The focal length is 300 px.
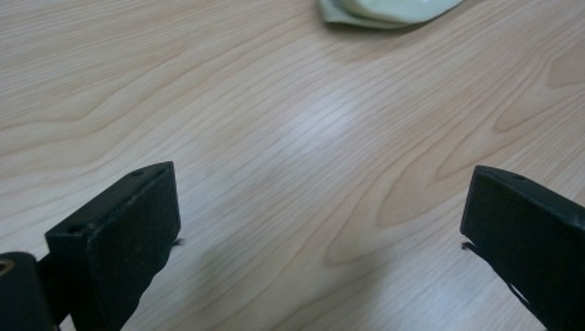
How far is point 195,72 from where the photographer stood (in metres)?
0.157

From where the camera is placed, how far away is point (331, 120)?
15.1 centimetres

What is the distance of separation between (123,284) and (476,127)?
170mm

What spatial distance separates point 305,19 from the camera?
7.27 inches

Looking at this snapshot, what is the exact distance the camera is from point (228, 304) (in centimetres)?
10.8

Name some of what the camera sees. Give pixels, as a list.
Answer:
- sock [387,10]

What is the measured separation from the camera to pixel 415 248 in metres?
0.124

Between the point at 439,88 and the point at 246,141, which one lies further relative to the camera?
the point at 439,88

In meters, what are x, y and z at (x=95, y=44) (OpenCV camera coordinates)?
(-0.106, -0.065, 0.160)

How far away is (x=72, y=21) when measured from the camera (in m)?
0.166

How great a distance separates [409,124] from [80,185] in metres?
0.154

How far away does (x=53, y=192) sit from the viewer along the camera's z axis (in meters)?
0.121

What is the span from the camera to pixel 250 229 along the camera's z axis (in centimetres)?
12.1

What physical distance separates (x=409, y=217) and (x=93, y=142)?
0.144 m

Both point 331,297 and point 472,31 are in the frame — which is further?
point 472,31

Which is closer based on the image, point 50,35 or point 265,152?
point 265,152

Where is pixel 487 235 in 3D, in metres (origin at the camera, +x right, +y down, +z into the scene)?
(0.054, 0.019, 0.082)

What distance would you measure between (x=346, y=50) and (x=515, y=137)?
10.3cm
